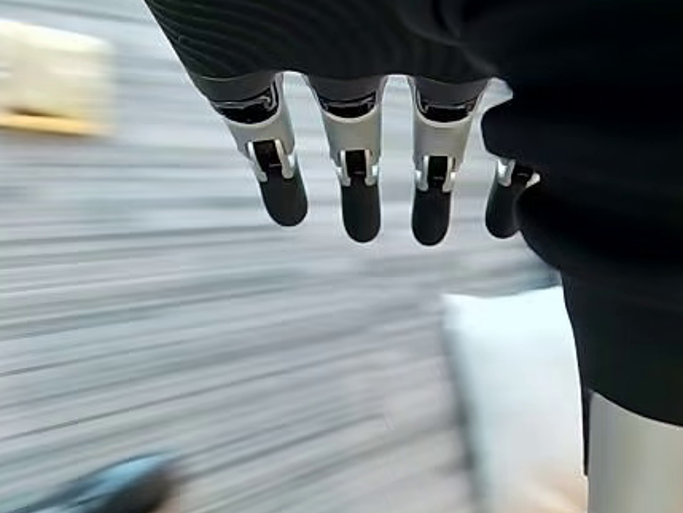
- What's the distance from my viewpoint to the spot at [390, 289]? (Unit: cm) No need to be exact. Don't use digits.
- Seventy centimetres.
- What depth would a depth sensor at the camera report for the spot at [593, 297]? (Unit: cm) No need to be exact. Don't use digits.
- Five centimetres.
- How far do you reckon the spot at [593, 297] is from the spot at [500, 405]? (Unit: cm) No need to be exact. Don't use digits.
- Seventy centimetres.
